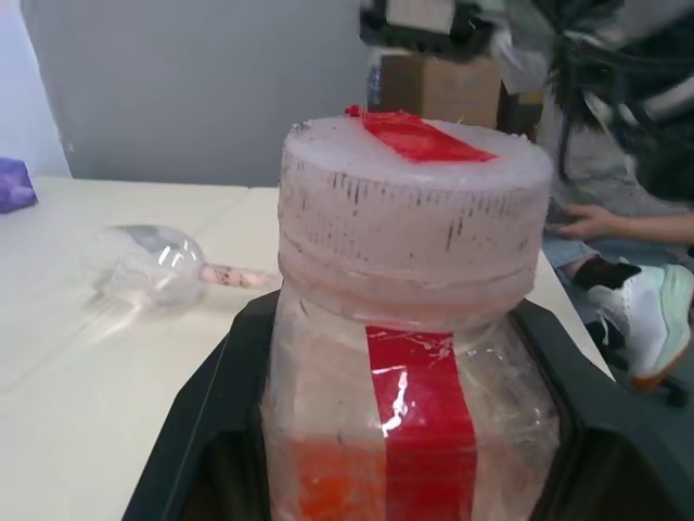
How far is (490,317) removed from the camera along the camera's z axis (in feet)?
0.214

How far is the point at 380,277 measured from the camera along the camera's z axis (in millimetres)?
58

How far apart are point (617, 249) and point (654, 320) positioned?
0.527 feet

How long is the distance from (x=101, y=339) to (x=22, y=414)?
0.250ft

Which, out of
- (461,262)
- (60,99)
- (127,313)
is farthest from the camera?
(60,99)

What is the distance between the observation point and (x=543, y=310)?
0.077 metres

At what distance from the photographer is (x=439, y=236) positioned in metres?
0.056

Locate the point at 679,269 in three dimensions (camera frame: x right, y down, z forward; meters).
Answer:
(0.670, 0.015, 0.850)

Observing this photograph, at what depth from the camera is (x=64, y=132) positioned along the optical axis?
2.582ft

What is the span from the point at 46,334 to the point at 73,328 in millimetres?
19

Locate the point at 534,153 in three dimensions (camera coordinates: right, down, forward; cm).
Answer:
(2.9, -1.7, 6.6)

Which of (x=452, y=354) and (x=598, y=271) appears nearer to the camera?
(x=452, y=354)

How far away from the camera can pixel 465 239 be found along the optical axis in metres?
0.057

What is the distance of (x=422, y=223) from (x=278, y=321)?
0.099ft

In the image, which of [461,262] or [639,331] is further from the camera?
[639,331]

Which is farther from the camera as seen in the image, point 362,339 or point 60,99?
point 60,99

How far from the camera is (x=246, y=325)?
0.238 ft

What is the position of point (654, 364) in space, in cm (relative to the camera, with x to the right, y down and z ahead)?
(60.6, 20.1, 83.2)

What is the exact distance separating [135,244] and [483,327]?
1.096 ft

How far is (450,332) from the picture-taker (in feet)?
0.208

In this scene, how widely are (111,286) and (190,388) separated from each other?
1.104 ft

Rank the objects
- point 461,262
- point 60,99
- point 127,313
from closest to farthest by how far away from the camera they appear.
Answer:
point 461,262 → point 127,313 → point 60,99

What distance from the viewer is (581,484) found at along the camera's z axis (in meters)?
0.061
